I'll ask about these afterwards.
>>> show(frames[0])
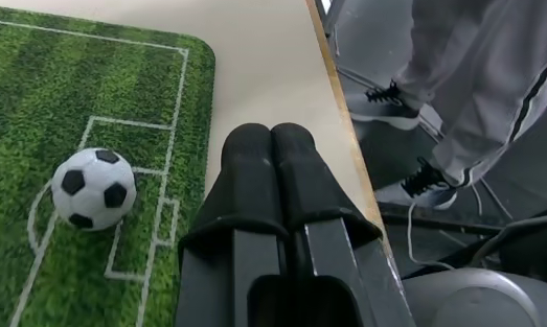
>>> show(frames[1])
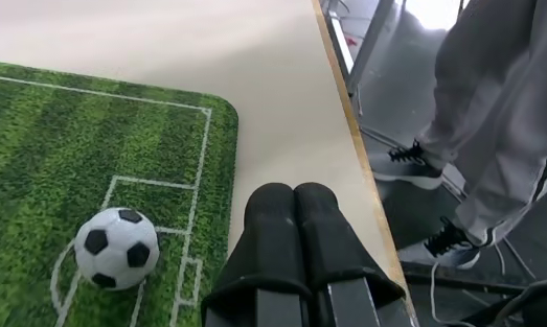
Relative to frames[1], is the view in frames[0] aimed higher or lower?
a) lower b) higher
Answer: a)
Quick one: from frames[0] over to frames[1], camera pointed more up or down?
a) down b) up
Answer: b)
